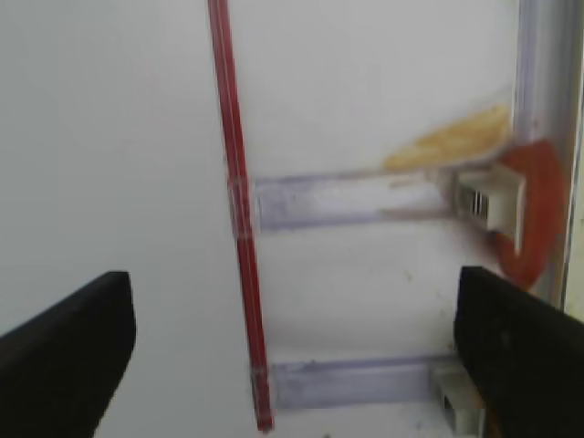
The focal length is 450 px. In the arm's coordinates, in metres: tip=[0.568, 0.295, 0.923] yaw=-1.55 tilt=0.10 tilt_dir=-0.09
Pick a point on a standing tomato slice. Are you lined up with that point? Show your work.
Standing tomato slice: at (534, 211)
Spot straight below the gripper: (289, 175)
Offset right in the picture ≈ 0.121 m
Offset up in the picture ≈ -0.008 m
Picture right, in the arm's axes = (cos(yaw), sin(yaw)) = (cos(-1.55), sin(-1.55)) = (0.021, -1.000)
Picture up, in the arm's axes = (-sin(yaw), cos(yaw)) = (1.000, 0.021)
Move = offset right × picture right + offset up × picture up = 0.121 × (0.021, -1.000) + (-0.008) × (1.000, 0.021) = (-0.005, -0.121) m
New position = tip + move = (0.568, 0.295) + (-0.005, -0.121) = (0.563, 0.174) m
Distance to move = √((-0.005)² + (-0.121)²) = 0.121 m
Lined up (within 0.02 m)? 0.121 ≥ 0.02, so no
